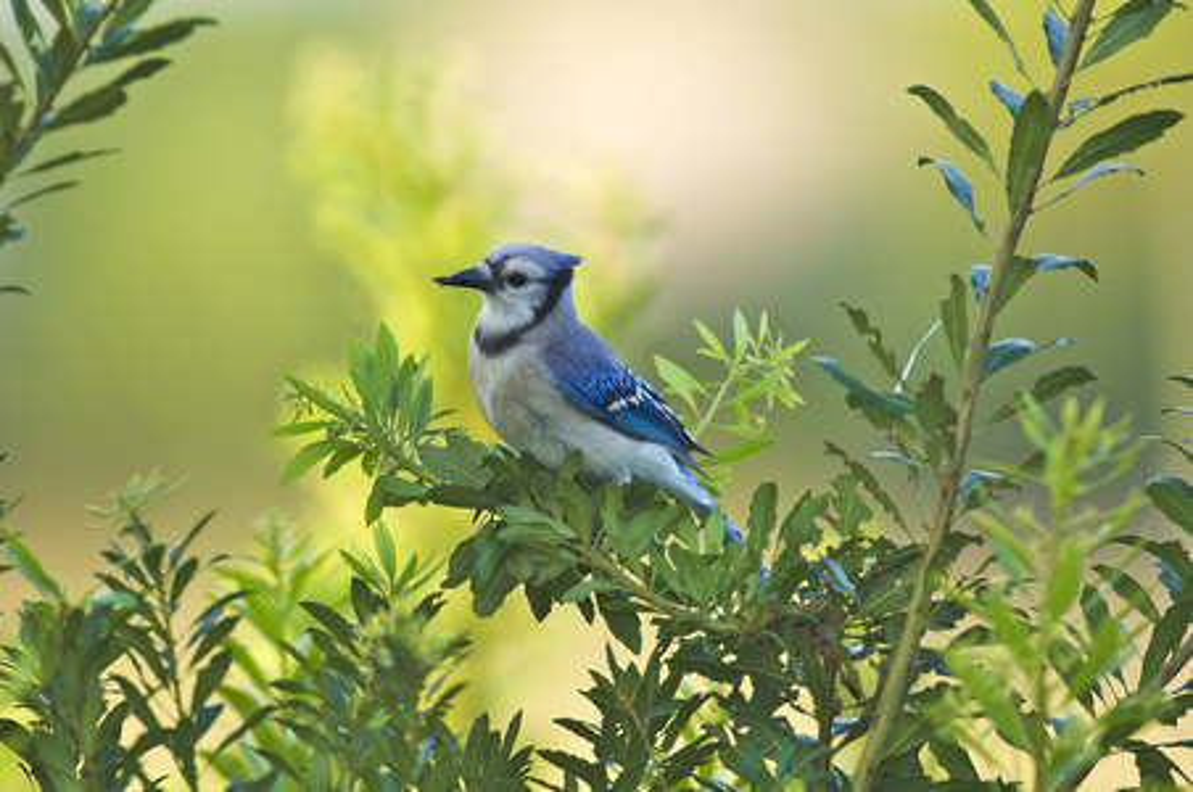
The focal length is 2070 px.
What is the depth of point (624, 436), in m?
1.099
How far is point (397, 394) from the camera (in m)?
0.691
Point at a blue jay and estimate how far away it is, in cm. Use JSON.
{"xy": [568, 381], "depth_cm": 111.0}
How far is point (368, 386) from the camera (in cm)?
68.9
